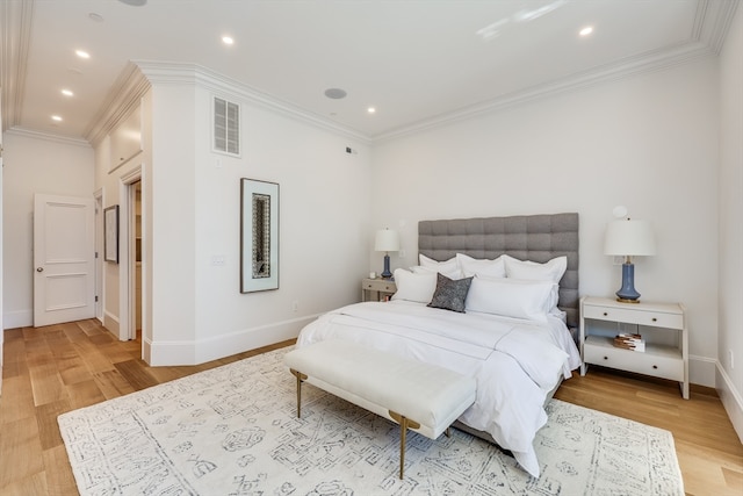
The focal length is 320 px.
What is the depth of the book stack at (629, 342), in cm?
299.4
